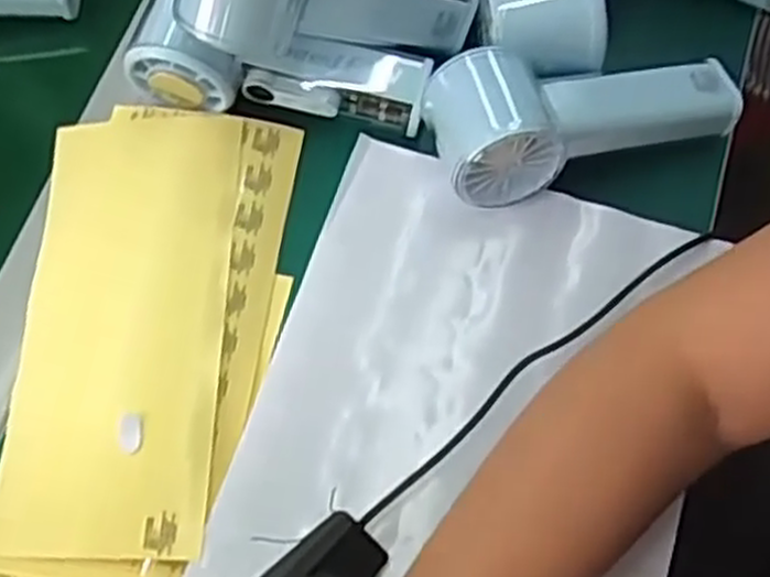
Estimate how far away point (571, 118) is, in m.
0.401
